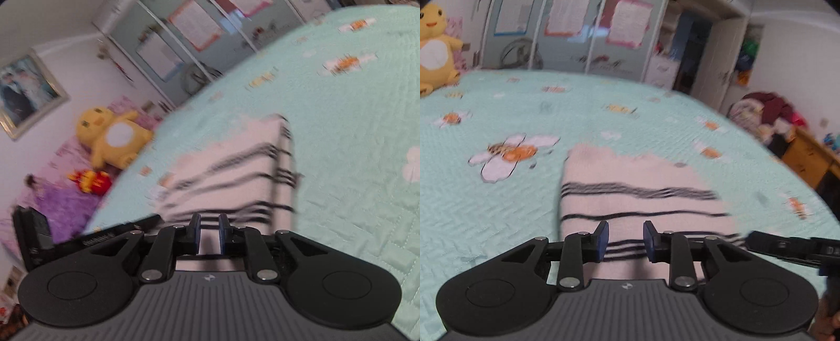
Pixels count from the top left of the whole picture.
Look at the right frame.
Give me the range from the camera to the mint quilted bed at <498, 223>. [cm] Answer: 19.7 cm
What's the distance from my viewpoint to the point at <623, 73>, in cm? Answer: 209.2 cm
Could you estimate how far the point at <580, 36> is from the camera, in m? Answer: 1.714 m
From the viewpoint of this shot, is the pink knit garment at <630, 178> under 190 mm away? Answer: Nope
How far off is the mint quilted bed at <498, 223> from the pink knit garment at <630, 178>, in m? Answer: 0.179 m
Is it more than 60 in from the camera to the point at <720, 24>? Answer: Yep
